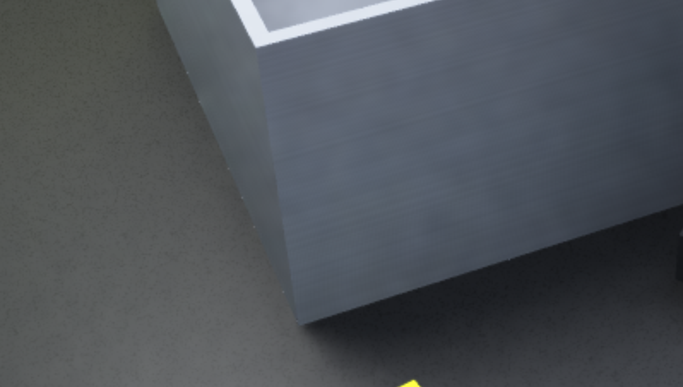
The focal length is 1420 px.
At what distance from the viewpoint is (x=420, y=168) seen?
0.661m

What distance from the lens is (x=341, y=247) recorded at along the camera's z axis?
2.219 ft

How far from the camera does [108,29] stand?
0.901m

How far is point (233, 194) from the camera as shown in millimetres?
776
